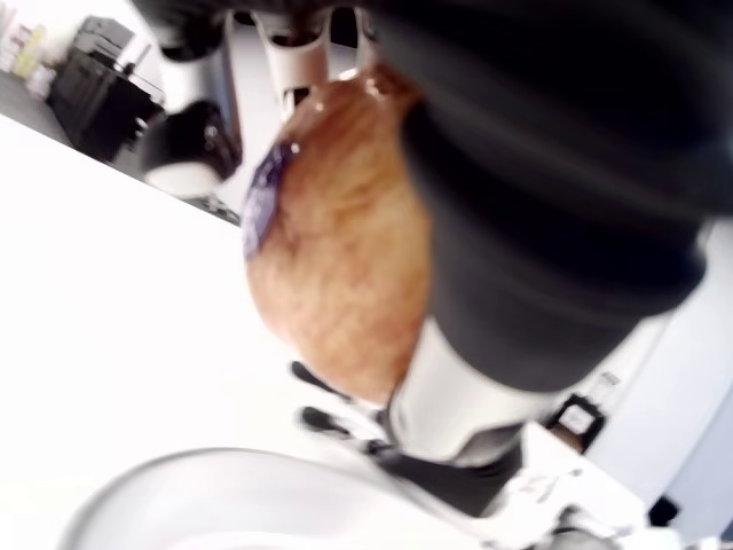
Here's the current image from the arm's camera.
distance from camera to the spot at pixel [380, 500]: 6.6 inches
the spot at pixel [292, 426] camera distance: 10.1 inches
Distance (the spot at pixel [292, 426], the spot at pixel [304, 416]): 0.4 inches
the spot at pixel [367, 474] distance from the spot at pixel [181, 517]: 6.2 inches
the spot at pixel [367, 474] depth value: 10.0 inches
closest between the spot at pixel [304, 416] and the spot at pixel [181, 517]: the spot at pixel [181, 517]
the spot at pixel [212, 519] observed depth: 4.8 inches
